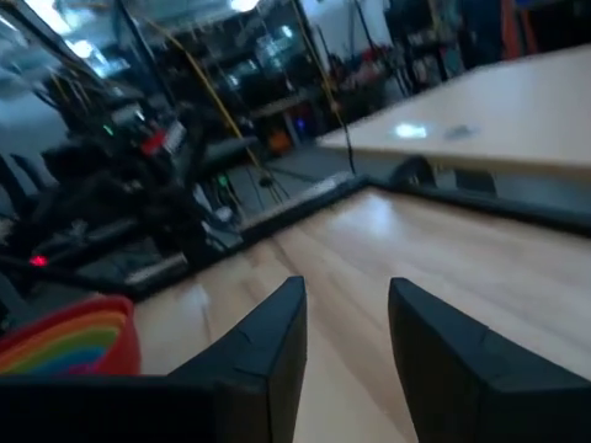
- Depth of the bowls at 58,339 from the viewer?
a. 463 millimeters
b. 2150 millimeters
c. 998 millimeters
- a.
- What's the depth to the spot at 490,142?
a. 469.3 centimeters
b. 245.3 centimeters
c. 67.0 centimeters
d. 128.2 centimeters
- c.
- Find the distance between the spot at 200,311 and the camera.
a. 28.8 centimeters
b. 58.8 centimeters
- b.
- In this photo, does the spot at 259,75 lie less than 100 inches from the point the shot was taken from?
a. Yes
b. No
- b.
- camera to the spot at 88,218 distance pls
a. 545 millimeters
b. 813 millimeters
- a.
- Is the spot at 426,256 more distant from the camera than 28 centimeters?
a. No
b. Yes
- b.
